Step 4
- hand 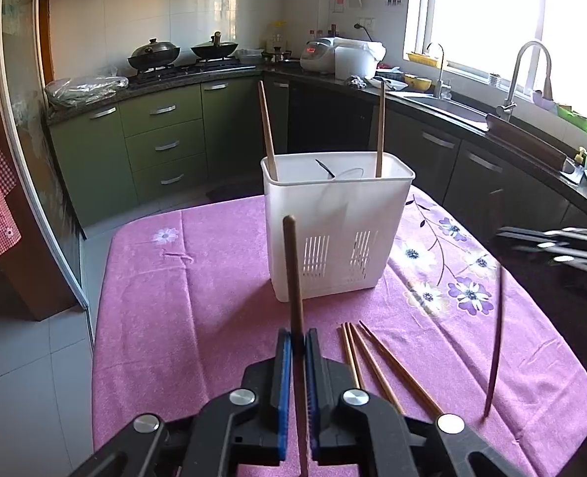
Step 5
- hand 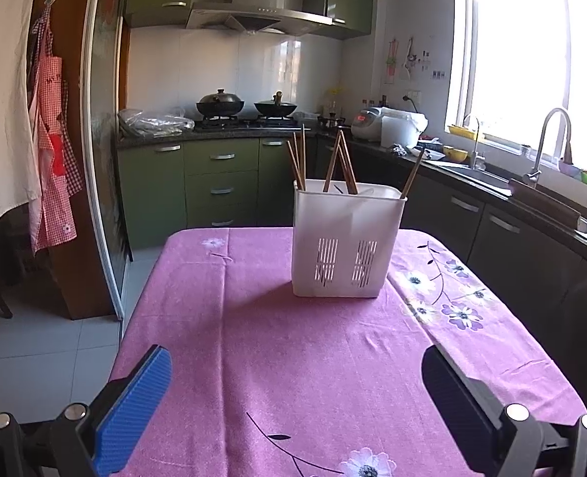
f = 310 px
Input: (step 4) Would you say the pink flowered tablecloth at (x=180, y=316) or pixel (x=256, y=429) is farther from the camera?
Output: The pink flowered tablecloth at (x=180, y=316)
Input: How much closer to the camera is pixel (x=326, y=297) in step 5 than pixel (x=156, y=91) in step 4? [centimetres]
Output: 95 cm
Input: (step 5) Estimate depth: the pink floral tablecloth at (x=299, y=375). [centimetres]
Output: 31 cm
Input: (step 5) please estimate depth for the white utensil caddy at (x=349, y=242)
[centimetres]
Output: 40 cm
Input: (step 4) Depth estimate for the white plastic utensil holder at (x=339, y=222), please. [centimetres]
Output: 29 cm
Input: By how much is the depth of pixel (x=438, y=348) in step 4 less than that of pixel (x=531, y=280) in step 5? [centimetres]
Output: 45 cm
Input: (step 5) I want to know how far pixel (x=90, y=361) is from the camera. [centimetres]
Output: 106 cm
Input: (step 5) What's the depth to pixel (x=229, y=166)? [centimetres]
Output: 184 cm
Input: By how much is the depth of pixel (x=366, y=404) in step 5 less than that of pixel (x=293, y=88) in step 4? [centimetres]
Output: 123 cm
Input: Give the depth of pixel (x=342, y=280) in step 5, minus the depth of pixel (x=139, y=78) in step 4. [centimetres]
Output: -110 cm
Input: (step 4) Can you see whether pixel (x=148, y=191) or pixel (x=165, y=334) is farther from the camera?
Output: Pixel (x=148, y=191)
